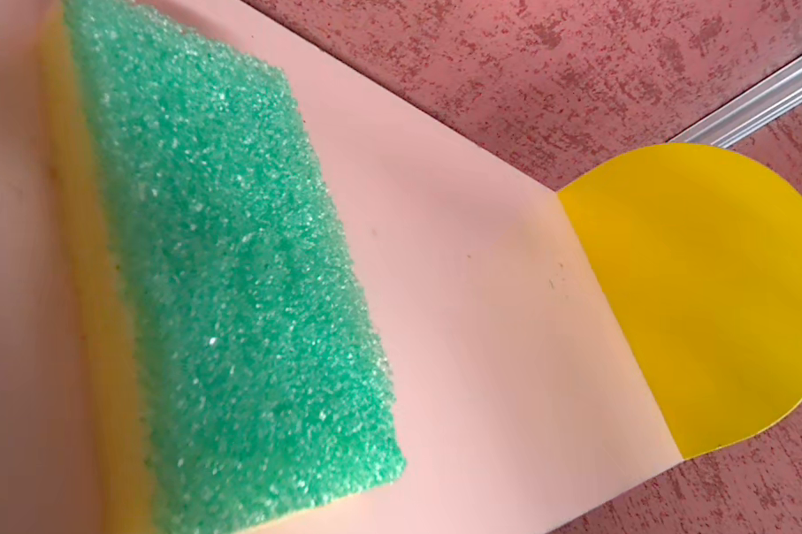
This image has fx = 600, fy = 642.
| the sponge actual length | 11 centimetres |
